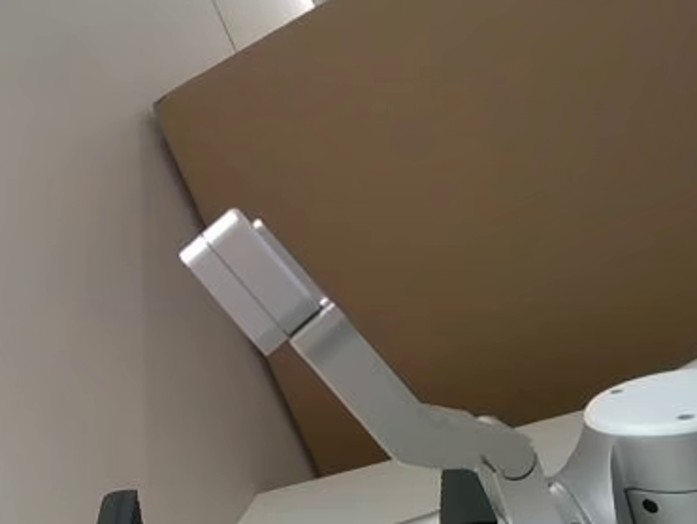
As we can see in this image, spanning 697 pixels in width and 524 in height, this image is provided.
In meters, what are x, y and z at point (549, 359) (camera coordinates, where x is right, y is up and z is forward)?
(0.235, -0.115, 0.918)

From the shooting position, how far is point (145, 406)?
784 mm

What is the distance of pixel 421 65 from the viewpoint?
0.873 meters

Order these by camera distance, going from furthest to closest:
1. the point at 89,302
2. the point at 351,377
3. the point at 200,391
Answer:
the point at 200,391, the point at 89,302, the point at 351,377

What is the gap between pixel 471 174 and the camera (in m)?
0.888

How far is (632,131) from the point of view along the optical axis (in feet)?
2.764

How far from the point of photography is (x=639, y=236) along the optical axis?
86.5 centimetres

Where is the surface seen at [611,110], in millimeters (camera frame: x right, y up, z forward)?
(282, 165, 842)

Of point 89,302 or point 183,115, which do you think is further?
point 183,115

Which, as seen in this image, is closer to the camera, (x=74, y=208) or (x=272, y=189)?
(x=74, y=208)

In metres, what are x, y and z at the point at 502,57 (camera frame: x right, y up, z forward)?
(0.169, 0.228, 0.852)

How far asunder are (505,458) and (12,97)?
0.680m

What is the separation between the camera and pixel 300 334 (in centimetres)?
23.9

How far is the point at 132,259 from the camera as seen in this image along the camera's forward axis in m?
0.850

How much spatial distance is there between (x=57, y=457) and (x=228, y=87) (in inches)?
19.75

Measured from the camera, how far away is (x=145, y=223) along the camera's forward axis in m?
0.902

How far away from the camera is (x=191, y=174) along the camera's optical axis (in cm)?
96.5

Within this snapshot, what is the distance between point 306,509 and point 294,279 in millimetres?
673

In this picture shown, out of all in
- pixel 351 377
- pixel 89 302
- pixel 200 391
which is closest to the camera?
pixel 351 377

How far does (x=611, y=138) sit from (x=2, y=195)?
64.4cm

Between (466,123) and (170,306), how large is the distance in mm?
411

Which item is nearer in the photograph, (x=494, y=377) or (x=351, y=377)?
(x=351, y=377)

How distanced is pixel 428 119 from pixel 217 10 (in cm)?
59.7
